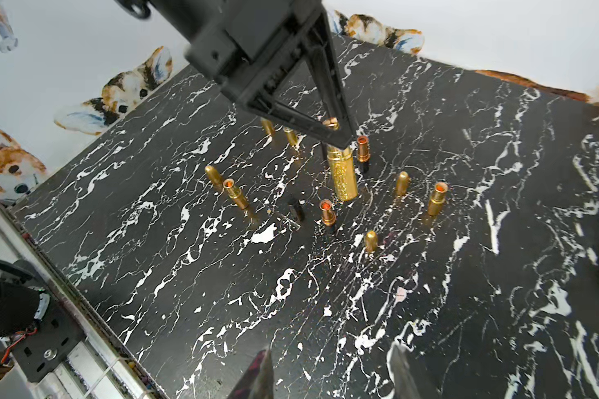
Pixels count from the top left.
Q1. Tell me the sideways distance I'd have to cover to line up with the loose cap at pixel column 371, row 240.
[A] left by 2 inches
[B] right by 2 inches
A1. B

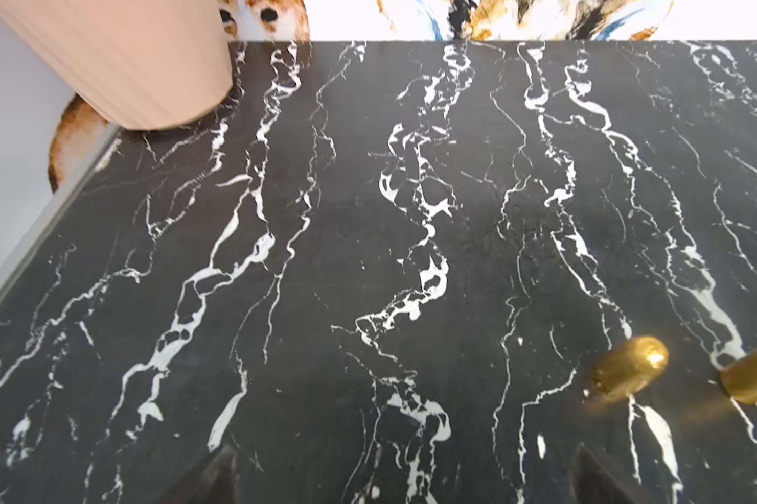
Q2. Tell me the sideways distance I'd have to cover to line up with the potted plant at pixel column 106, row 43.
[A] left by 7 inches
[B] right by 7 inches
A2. A

